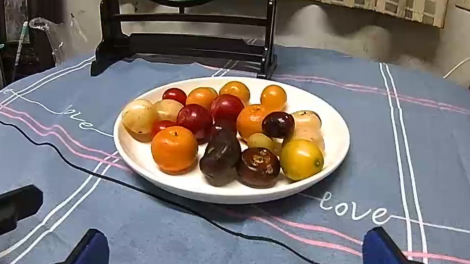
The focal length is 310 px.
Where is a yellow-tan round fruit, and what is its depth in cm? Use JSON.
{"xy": [300, 159], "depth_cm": 25.9}
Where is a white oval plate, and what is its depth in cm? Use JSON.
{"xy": [237, 195], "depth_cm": 22.8}
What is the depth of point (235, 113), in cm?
34.9
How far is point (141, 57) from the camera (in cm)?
62.1
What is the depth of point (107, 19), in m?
0.563
